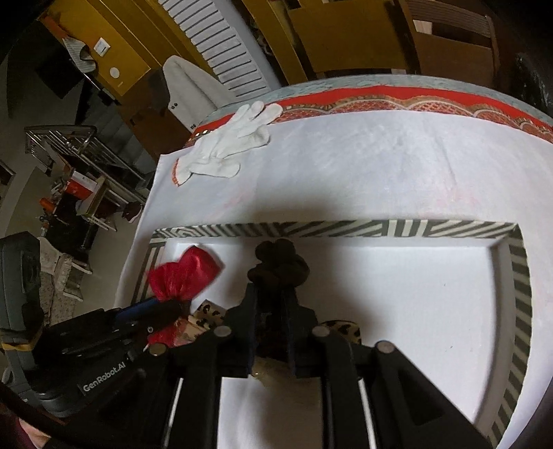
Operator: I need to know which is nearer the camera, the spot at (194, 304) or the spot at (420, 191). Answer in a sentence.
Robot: The spot at (194, 304) and the spot at (420, 191) differ in depth, and the closer of them is the spot at (420, 191).
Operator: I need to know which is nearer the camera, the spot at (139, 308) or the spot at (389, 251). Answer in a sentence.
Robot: The spot at (139, 308) and the spot at (389, 251) differ in depth, and the closer of them is the spot at (389, 251).
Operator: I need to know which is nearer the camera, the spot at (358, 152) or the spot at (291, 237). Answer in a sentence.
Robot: The spot at (358, 152) and the spot at (291, 237) differ in depth, and the closer of them is the spot at (291, 237).
